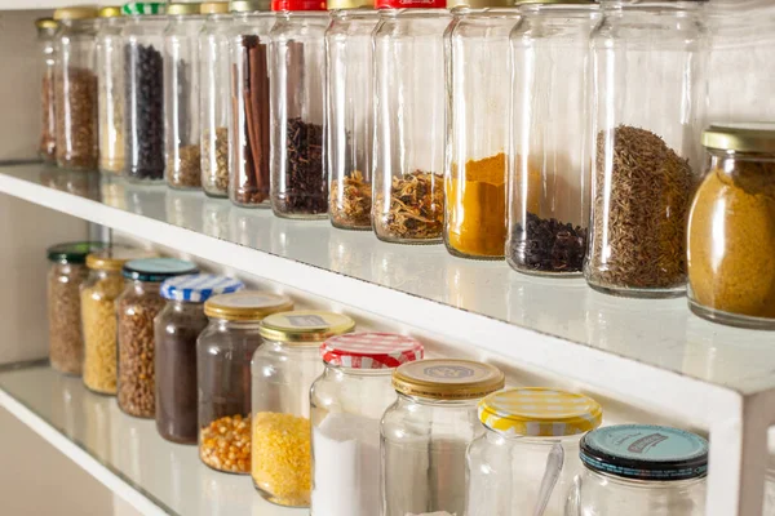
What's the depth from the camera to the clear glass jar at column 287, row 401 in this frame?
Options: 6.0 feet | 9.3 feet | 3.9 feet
3.9 feet
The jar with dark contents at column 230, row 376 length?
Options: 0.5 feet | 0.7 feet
0.5 feet
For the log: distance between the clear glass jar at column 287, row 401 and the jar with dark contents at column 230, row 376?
0.2 feet
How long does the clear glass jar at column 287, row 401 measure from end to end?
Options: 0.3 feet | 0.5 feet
0.5 feet
